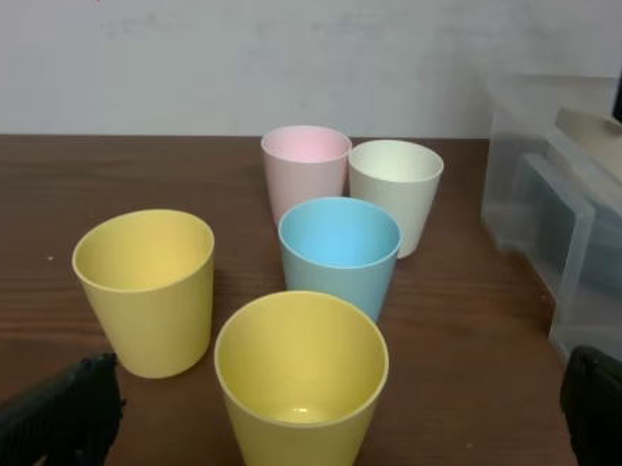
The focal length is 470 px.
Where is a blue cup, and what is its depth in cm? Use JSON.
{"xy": [339, 235], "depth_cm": 32.2}
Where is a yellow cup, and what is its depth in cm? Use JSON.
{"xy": [143, 259], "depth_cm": 29.3}
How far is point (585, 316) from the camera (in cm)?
30.4
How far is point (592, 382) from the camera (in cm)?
7.4
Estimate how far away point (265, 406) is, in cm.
25.7
